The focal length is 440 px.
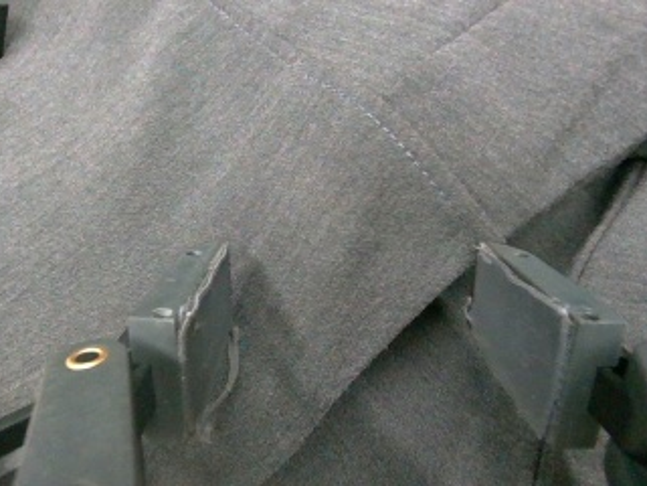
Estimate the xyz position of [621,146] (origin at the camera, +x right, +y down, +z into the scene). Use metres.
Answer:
(0.080, -0.026, 0.119)

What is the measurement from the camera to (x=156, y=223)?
0.127m

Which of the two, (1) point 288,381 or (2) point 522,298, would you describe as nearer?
(2) point 522,298

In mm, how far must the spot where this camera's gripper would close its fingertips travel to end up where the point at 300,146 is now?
39

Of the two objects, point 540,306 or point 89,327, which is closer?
point 540,306

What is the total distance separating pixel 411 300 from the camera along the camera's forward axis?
110 mm

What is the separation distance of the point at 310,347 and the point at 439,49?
0.100 metres

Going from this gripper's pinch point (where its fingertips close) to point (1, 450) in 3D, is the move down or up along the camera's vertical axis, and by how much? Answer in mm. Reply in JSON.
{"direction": "down", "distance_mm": 23}

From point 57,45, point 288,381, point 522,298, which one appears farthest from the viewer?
point 57,45

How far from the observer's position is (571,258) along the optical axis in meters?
0.129

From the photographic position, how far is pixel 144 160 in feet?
0.463

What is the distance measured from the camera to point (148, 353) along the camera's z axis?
0.222 feet

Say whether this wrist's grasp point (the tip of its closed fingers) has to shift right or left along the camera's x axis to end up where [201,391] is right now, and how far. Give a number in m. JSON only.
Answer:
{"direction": "left", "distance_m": 0.027}

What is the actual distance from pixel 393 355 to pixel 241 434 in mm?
47

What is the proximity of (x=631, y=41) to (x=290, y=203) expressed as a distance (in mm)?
118

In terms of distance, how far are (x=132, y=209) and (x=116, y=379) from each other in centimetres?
8.1

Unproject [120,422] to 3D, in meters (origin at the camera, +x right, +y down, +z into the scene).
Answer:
(-0.025, 0.022, 0.053)

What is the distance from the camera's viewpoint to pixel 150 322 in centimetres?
6.7

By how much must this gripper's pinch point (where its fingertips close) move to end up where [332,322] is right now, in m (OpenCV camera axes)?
(-0.004, 0.014, 0.001)

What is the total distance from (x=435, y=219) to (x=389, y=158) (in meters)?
0.020

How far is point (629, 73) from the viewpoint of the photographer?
0.432 ft

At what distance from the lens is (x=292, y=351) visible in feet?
0.364

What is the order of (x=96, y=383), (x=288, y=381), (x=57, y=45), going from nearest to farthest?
(x=96, y=383) < (x=288, y=381) < (x=57, y=45)

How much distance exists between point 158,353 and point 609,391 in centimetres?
7.0

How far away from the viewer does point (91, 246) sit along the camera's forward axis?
0.122 metres

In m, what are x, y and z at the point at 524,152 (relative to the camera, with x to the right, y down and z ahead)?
(0.055, -0.025, 0.121)

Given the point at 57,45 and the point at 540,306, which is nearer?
the point at 540,306
